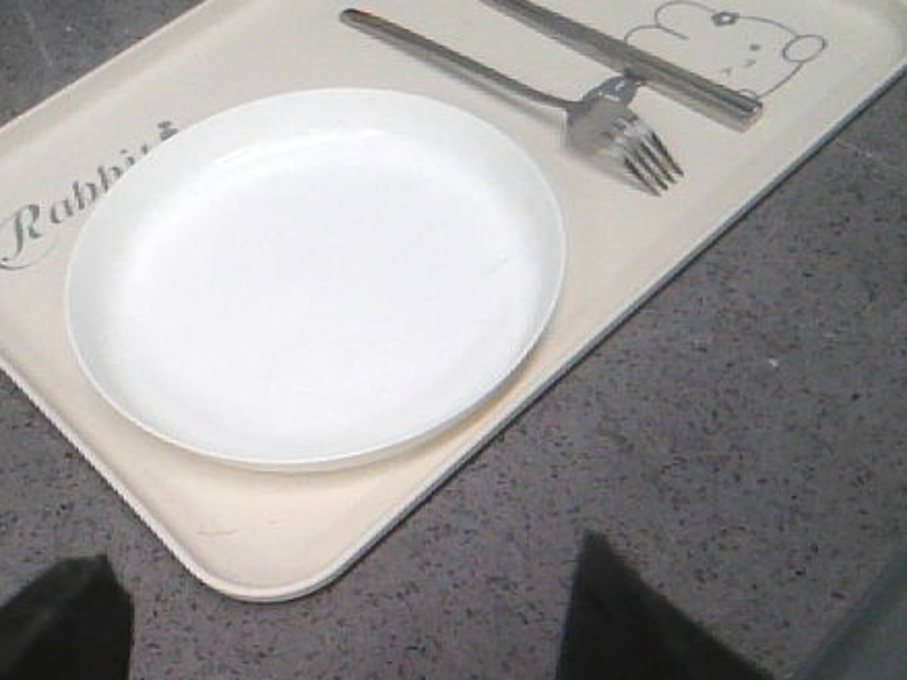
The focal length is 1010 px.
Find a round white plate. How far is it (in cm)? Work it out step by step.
Location: (327, 269)
Edge pixels: (68, 320), (563, 238)
Apparent span = sqrt((563 - 68)**2 + (320 - 238)**2) = 502 px
Actual span ~ 18.1 cm
Depth = focal length * actual span / apparent span = 1010 * 18.1 / 502 = 36.4 cm
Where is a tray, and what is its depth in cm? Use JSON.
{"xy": [777, 23], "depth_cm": 44.2}
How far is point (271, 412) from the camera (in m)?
0.351
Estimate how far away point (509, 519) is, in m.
0.322
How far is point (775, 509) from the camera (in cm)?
31.2
